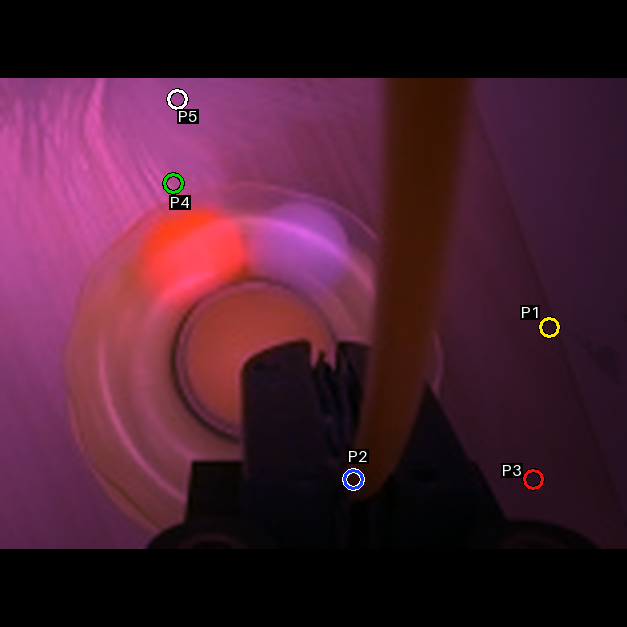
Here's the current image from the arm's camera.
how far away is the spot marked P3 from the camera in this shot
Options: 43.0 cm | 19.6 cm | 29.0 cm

29.0 cm

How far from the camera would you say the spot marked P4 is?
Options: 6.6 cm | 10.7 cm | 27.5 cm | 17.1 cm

27.5 cm

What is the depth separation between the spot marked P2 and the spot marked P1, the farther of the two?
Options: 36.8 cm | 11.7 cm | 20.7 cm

20.7 cm

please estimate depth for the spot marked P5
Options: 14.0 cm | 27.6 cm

27.6 cm

